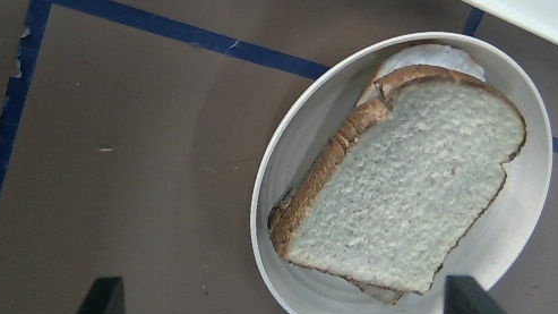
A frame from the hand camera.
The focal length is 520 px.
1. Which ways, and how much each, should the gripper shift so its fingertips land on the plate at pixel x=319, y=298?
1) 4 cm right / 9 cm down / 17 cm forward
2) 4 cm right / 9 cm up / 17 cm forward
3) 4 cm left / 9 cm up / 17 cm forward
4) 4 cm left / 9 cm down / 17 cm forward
1)
